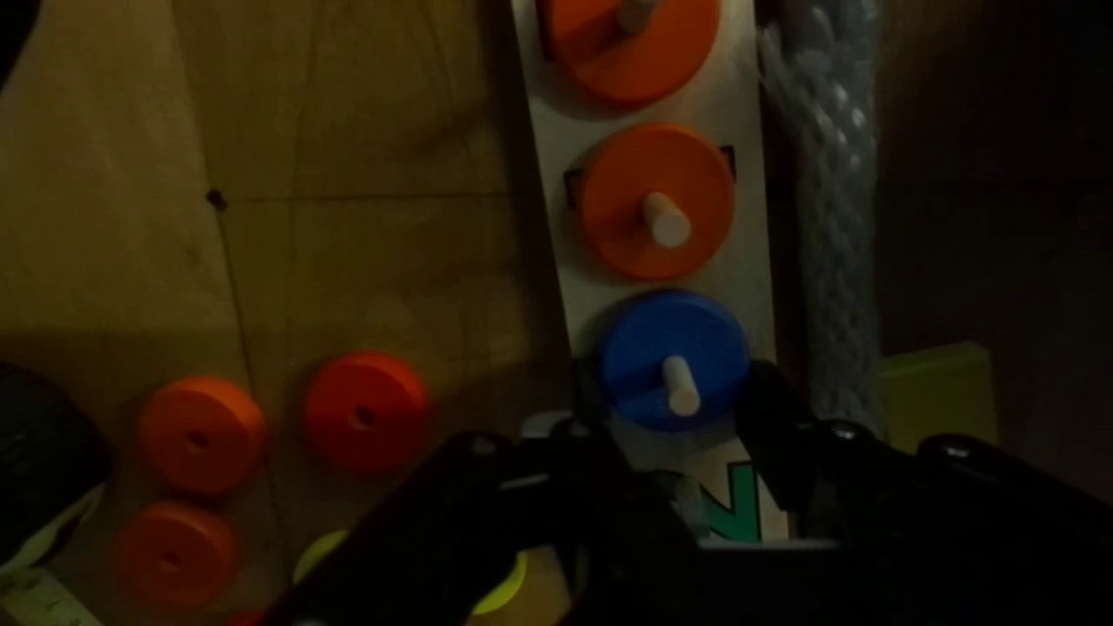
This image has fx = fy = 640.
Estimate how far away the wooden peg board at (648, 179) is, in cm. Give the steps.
True size ≈ 5.1 cm
Edge pixels: (543, 186), (763, 172)
Apparent size = sqrt((763 - 543)^2 + (186 - 172)^2) = 220 px
Distance from the camera = focal length * true size / apparent size = 640 * 5.1 / 220 = 14.8 cm
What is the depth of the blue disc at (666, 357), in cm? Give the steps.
True size ≈ 3.5 cm
Edge pixels: (608, 335), (740, 387)
Apparent size = sqrt((740 - 608)^2 + (387 - 335)^2) = 142 px
Distance from the camera = focal length * true size / apparent size = 640 * 3.5 / 142 = 15.8 cm
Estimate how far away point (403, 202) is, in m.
0.17
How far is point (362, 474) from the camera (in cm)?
20.4
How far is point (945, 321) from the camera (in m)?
0.17
